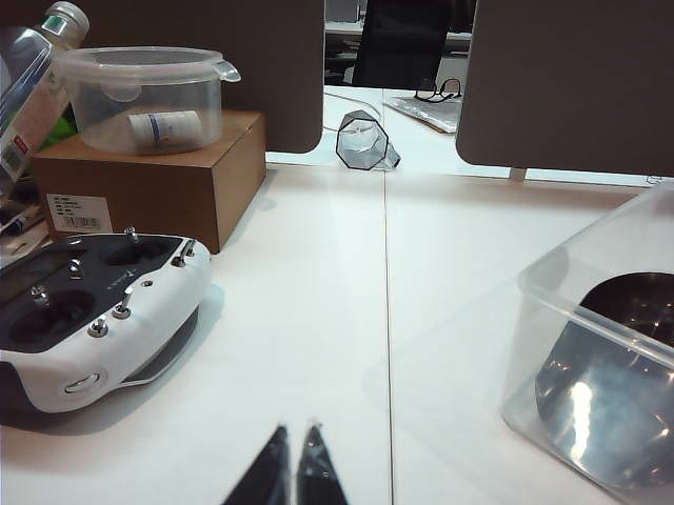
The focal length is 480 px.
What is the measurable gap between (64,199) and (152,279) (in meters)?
0.218

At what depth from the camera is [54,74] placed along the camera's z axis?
482 mm

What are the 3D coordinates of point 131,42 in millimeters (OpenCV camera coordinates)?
(-303, -299, 679)

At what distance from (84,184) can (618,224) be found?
0.481 metres

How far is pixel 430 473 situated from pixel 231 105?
23.52 inches

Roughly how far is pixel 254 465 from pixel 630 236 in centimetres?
34.8

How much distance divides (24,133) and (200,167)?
174mm

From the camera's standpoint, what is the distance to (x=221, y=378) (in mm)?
339

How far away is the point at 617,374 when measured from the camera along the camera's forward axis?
0.240 metres

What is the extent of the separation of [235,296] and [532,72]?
0.508m

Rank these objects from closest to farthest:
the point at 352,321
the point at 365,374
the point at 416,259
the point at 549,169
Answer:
the point at 365,374 → the point at 352,321 → the point at 416,259 → the point at 549,169

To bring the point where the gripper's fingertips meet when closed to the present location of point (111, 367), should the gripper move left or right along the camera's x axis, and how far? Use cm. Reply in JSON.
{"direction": "left", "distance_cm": 13.1}

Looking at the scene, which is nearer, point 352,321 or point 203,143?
point 352,321

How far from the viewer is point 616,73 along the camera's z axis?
0.646 metres

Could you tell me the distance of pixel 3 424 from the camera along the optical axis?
0.295m

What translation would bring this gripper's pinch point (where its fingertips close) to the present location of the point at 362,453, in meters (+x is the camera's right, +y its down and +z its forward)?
(0.019, 0.083, 0.194)

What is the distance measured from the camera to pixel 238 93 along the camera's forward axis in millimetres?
702

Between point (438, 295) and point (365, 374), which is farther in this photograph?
point (438, 295)

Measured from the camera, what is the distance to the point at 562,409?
279 mm

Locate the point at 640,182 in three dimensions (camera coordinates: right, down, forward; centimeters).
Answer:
(46.6, -11.3, 76.0)

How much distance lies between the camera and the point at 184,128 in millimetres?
489

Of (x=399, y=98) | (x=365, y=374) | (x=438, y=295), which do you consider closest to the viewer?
(x=365, y=374)

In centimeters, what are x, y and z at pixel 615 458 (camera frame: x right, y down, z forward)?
(14.7, 11.2, 26.2)

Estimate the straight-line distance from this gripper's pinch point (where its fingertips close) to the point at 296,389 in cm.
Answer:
24.6

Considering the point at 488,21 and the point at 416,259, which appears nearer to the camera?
the point at 416,259

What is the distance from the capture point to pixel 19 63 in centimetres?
46.2

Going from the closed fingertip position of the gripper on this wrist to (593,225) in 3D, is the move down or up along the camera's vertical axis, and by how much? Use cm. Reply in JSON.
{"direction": "up", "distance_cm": 5.8}
